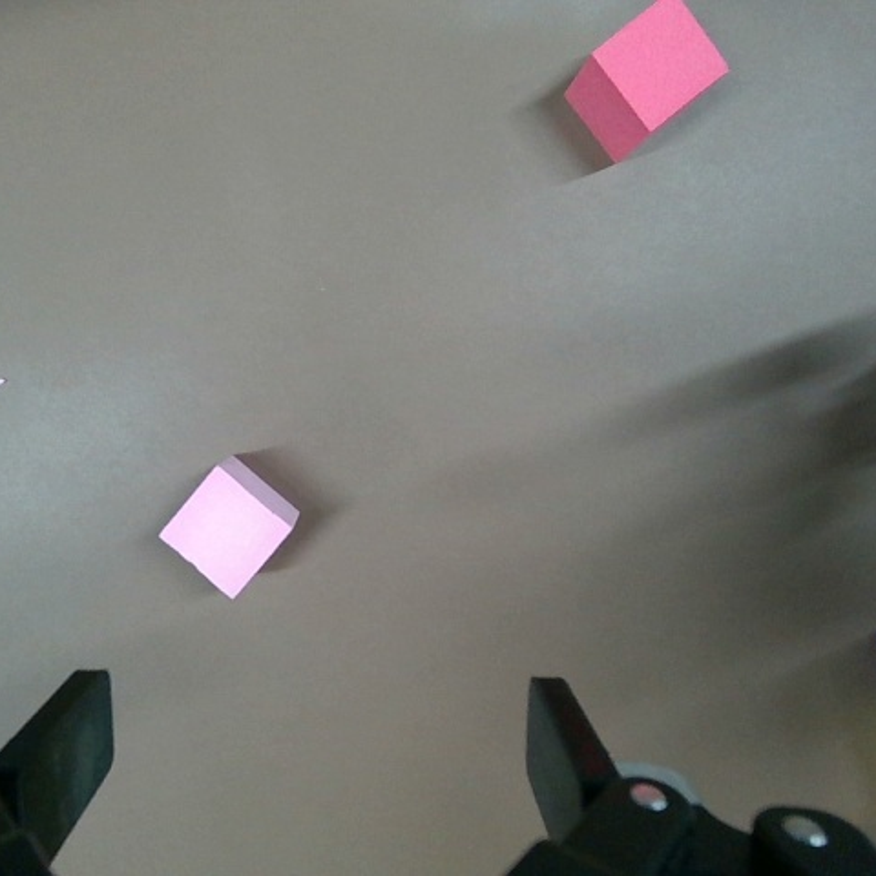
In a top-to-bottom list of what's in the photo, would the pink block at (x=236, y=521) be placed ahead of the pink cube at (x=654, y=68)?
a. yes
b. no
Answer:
b.
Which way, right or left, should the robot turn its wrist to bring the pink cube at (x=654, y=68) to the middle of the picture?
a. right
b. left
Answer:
a.
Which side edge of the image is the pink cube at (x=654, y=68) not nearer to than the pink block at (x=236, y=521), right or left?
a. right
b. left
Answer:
b.
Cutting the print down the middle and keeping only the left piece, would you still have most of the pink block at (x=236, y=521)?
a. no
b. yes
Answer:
b.
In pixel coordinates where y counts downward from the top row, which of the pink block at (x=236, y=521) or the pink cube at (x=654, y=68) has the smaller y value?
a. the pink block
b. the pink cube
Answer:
b.
